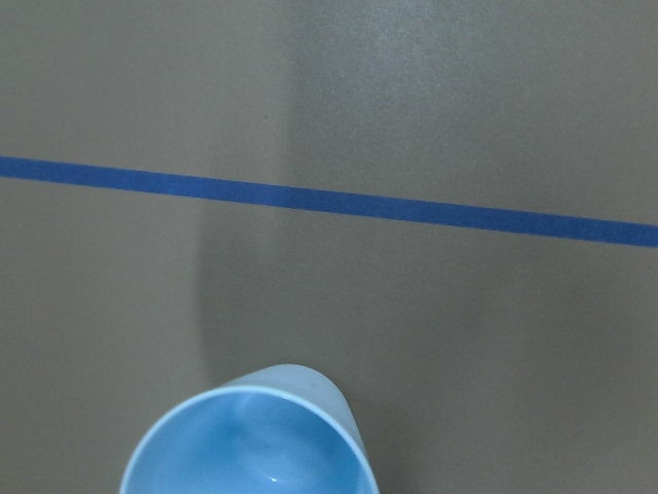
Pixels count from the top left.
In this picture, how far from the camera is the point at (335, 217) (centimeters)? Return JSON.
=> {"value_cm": 22.2}
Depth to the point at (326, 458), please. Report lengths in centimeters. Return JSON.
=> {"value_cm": 21.4}
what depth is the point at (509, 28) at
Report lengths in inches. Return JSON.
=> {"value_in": 8.6}
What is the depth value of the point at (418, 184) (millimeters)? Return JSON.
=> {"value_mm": 220}
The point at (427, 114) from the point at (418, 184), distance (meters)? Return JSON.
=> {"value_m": 0.033}
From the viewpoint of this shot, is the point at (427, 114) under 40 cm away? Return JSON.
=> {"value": true}
